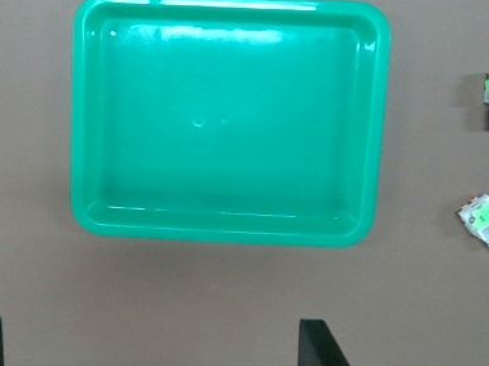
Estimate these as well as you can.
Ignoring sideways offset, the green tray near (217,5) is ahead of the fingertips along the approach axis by 37 cm.
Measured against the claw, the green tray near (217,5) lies right.
